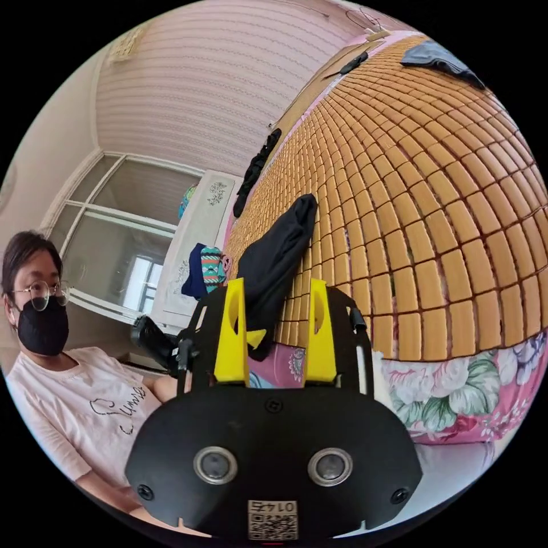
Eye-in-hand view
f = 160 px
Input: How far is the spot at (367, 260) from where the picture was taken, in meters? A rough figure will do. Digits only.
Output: 0.18
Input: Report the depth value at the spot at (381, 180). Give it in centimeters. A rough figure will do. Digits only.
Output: 17
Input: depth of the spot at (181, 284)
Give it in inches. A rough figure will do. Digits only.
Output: 56
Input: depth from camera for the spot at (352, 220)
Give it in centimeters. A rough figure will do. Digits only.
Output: 21
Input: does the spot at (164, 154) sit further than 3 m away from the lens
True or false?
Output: False
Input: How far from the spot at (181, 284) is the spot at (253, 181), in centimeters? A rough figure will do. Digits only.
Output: 115
